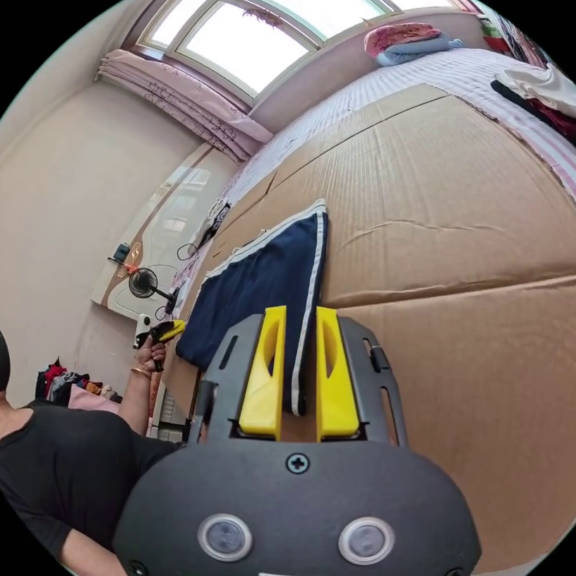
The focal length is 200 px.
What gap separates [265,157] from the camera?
1893 millimetres

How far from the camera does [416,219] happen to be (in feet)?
0.818

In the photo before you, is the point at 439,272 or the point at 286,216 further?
the point at 286,216

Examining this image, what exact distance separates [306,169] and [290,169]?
0.198 meters

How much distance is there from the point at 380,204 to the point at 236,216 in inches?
39.62

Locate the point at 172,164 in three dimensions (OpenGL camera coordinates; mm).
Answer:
(-1614, 1745, -2230)

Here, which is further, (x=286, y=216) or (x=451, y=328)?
(x=286, y=216)

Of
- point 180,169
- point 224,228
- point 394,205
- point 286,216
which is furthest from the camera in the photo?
point 180,169

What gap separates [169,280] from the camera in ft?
5.952

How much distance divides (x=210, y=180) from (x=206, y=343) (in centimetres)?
275.6

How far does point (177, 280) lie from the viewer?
1.744 meters

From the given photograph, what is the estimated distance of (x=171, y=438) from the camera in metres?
1.099

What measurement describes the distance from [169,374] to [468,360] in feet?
3.793

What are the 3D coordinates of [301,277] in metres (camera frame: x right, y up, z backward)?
(0.023, 0.020, -0.349)

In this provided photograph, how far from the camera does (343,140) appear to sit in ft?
1.952

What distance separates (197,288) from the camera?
1.061 meters

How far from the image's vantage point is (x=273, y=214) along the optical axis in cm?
69.3

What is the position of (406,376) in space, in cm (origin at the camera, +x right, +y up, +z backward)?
(12.6, -9.2, -17.3)

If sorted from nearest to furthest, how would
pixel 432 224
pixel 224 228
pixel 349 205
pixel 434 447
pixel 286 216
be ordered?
pixel 434 447, pixel 432 224, pixel 349 205, pixel 286 216, pixel 224 228

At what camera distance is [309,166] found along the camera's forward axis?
2.251ft

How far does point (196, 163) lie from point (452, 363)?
3335mm

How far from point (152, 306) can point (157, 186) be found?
5.117ft

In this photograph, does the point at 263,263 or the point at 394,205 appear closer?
the point at 394,205
